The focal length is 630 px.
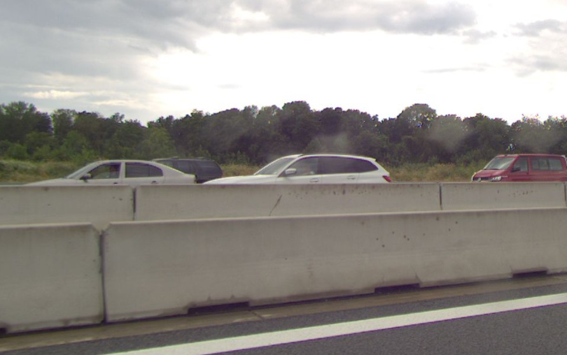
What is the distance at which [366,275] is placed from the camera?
21.9 ft

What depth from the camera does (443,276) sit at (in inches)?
279

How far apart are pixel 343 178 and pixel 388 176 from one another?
1211 mm

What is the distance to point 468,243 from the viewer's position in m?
7.41

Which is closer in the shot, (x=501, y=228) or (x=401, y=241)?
(x=401, y=241)

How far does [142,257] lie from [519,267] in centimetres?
457

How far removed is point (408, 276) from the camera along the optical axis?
6.96 meters

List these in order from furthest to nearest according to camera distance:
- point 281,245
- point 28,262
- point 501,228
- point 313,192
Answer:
point 313,192 > point 501,228 > point 281,245 > point 28,262

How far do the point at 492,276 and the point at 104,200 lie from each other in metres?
5.94

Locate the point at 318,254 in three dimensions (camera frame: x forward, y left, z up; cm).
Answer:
(661, -38, -77)

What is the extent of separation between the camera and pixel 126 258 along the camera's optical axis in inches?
229

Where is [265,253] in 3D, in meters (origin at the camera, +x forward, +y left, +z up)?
(6.34, 0.17, -0.73)

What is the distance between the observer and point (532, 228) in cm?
785

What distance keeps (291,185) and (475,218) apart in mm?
4414

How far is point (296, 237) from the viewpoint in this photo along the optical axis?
256 inches

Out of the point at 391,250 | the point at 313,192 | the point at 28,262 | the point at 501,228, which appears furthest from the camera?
the point at 313,192

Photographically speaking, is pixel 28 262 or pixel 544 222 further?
pixel 544 222

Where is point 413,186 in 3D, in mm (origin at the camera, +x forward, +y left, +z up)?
(12325, -2619, -173)

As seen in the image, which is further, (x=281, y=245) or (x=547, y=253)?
(x=547, y=253)

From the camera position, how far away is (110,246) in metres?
5.76

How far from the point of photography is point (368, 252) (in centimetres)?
682

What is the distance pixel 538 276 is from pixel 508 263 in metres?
0.45

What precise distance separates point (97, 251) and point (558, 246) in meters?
5.68
